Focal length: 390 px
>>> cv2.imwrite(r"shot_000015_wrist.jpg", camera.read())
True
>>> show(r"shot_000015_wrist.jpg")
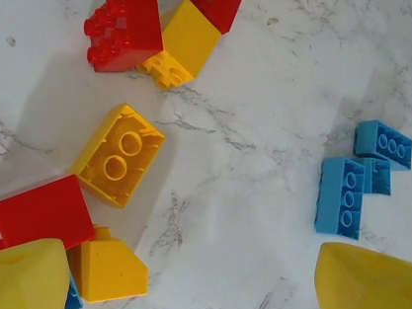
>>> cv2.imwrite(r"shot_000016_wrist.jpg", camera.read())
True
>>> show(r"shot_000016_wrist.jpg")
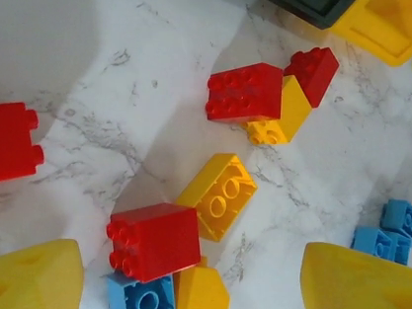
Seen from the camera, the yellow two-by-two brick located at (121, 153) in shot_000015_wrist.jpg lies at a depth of 207 millimeters.
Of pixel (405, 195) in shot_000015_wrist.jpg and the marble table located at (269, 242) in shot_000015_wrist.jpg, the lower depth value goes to the marble table located at (269, 242) in shot_000015_wrist.jpg.
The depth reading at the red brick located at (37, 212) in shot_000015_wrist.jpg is 168 millimeters.
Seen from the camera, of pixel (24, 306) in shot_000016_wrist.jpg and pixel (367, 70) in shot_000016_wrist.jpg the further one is pixel (367, 70) in shot_000016_wrist.jpg.
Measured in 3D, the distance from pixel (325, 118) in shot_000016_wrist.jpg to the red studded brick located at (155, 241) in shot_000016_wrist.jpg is 216 millimeters.
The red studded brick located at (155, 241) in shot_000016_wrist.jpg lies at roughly 201 millimeters from the camera.
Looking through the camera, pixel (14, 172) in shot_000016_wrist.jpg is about 156 millimeters away.
